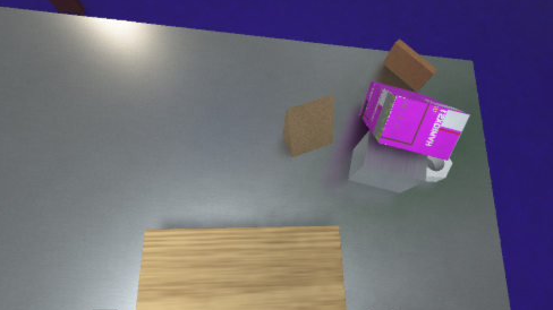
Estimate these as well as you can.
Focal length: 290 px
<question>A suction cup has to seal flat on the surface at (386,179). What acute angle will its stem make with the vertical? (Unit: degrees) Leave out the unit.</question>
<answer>90</answer>
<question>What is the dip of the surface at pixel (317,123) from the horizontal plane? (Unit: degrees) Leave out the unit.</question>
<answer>63</answer>
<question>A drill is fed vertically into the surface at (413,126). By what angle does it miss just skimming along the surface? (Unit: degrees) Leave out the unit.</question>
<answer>49</answer>
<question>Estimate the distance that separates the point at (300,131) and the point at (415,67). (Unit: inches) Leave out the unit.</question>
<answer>7.0</answer>
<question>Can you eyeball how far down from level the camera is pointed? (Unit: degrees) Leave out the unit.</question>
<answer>70</answer>
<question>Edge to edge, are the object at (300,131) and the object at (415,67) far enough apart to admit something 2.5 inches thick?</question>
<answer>yes</answer>
